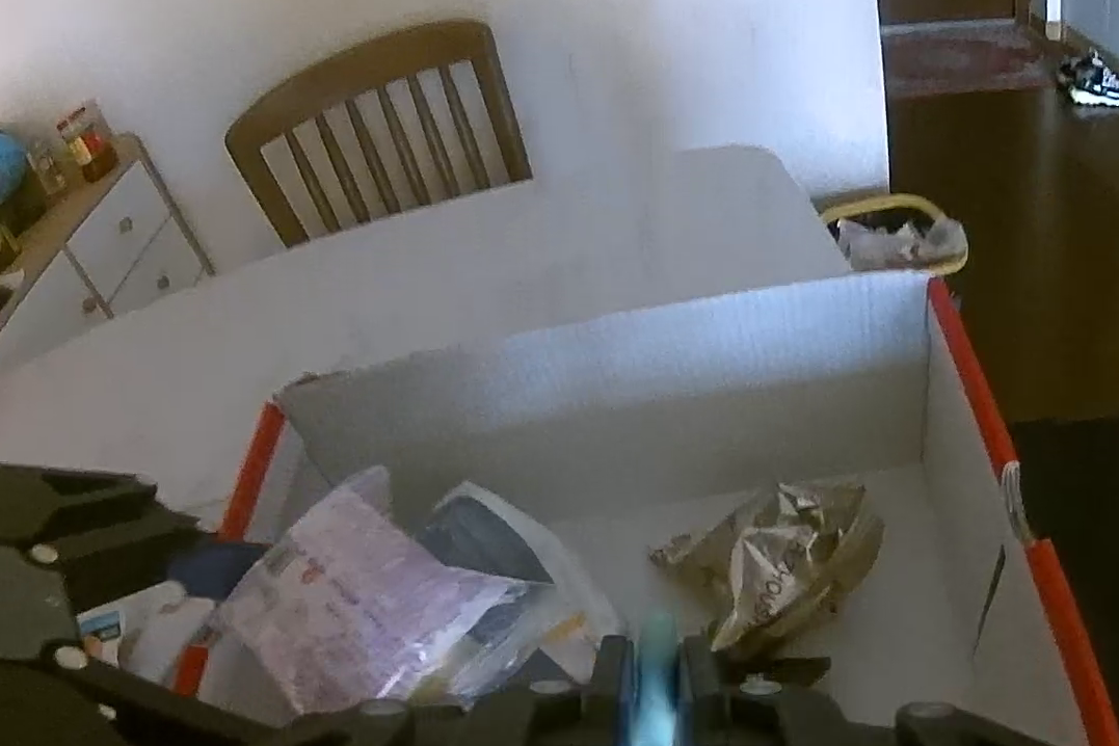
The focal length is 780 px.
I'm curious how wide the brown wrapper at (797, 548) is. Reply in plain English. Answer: A grasp on the brown wrapper at (797, 548) requires a jaw opening of about 0.051m.
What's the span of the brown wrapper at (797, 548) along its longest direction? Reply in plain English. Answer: Tip to tip, the brown wrapper at (797, 548) measures about 0.074m.
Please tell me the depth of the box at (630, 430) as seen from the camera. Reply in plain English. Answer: From where the picture was taken, the box at (630, 430) is about 0.324m away.
